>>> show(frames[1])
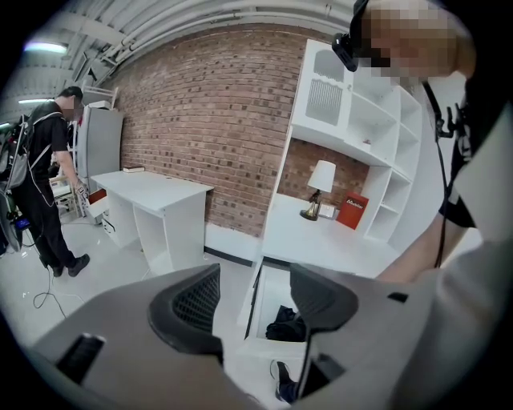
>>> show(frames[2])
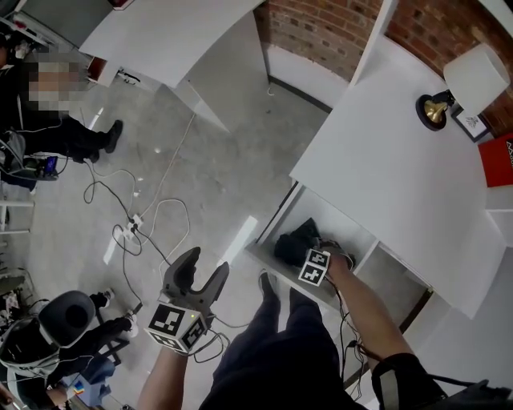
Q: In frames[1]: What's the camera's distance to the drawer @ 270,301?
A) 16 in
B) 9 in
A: A) 16 in
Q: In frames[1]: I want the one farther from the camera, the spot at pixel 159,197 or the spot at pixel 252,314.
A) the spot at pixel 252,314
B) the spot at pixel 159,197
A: B) the spot at pixel 159,197
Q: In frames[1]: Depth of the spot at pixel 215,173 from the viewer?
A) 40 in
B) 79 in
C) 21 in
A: A) 40 in
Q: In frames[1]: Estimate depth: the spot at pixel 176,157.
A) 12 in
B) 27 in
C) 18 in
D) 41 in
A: D) 41 in
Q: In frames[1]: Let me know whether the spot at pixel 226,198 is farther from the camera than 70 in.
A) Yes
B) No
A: B) No
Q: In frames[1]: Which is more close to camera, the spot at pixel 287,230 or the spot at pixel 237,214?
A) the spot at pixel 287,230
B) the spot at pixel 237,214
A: A) the spot at pixel 287,230
